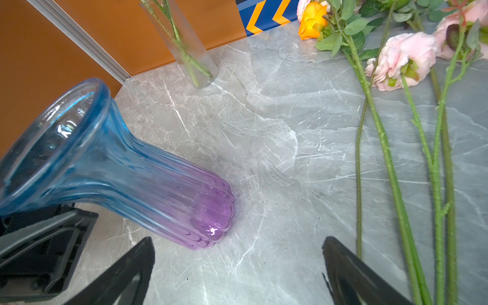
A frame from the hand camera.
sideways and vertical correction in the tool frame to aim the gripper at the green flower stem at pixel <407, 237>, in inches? 7.0 to the right, then 2.8 down
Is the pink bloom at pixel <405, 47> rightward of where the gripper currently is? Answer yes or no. yes
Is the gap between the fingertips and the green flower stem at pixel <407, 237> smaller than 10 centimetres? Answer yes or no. no
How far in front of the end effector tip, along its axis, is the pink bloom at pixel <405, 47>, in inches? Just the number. 7.8
